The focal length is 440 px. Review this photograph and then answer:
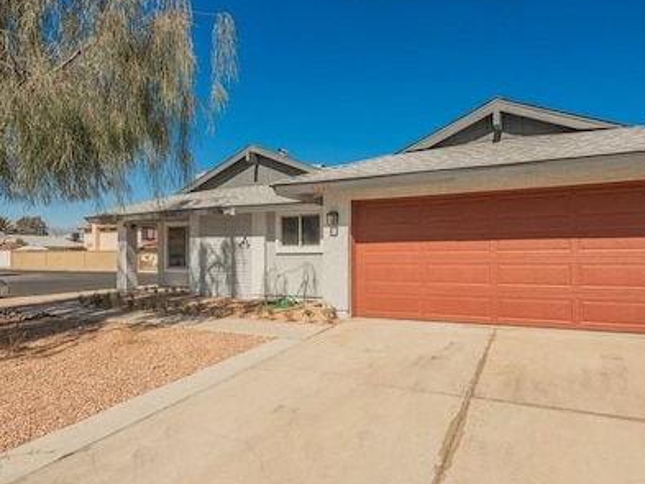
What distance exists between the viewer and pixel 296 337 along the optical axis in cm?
727

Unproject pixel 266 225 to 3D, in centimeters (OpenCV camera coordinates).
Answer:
(-155, -46, 1246)

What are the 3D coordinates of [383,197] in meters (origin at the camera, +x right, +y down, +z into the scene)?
(1.20, -0.85, 8.44)

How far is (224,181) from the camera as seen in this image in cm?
1546

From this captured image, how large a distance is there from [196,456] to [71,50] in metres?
5.77

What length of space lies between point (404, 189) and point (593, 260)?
3366mm

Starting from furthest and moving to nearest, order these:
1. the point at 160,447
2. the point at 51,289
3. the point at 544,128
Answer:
the point at 51,289
the point at 544,128
the point at 160,447

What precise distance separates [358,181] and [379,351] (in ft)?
11.2

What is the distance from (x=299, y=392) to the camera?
455 cm

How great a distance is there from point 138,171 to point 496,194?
19.7 ft

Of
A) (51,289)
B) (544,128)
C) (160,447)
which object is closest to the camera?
(160,447)

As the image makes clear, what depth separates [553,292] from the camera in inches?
278

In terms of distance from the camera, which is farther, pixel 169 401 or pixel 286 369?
pixel 286 369

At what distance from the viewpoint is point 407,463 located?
3.02 meters

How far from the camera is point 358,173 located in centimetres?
845

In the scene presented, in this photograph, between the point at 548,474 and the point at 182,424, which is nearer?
the point at 548,474

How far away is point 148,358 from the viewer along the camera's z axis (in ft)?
20.3

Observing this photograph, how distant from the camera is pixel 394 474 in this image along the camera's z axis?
2887 millimetres

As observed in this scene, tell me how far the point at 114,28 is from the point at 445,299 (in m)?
6.74

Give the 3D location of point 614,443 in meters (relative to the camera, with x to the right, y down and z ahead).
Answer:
(2.22, 1.53, 3.18)

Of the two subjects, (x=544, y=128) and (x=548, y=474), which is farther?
(x=544, y=128)

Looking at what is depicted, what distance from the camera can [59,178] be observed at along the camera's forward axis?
625 centimetres

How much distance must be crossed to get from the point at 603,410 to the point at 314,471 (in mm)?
2701
